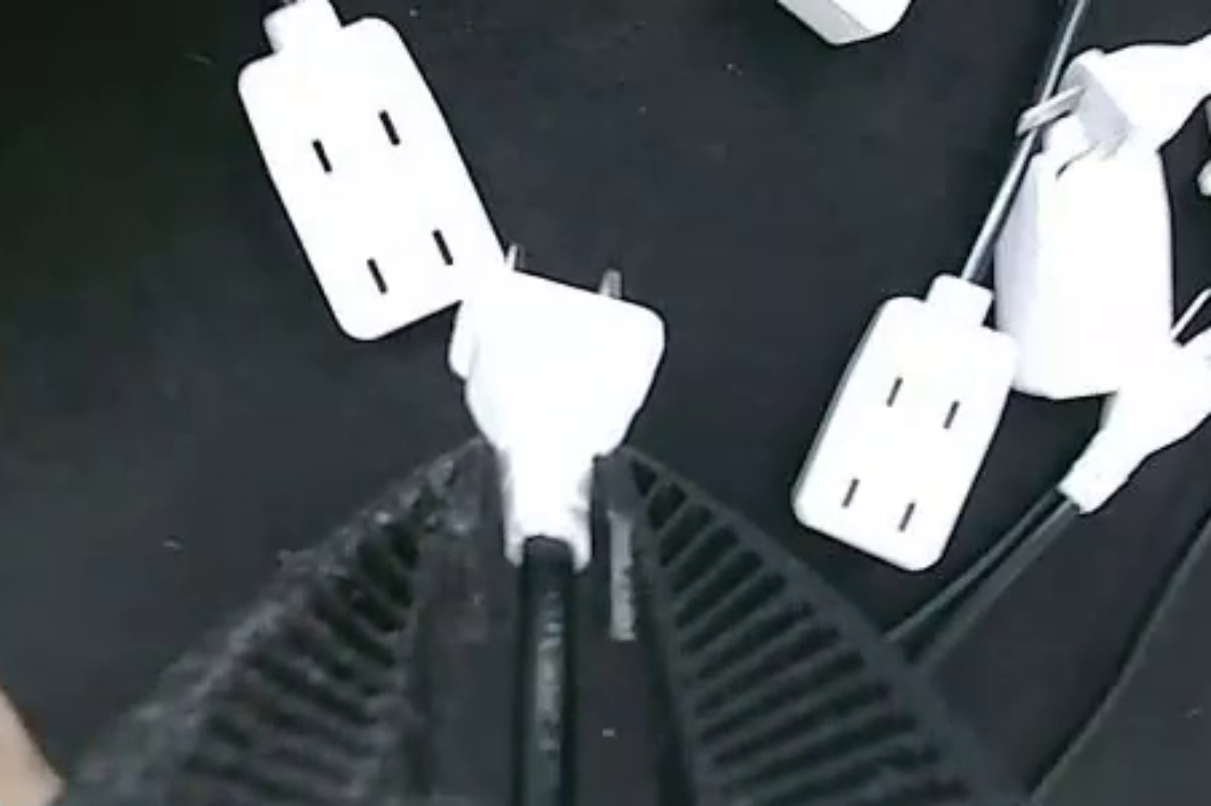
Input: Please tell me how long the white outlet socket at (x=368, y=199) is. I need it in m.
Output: 0.056 m.
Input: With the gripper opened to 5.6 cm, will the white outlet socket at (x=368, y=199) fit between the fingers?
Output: Yes.
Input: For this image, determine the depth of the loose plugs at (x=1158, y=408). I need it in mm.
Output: 260 mm.
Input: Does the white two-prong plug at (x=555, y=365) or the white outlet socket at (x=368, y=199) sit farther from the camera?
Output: The white outlet socket.
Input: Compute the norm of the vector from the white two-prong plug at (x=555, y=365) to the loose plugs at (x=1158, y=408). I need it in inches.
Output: 6.8 in.
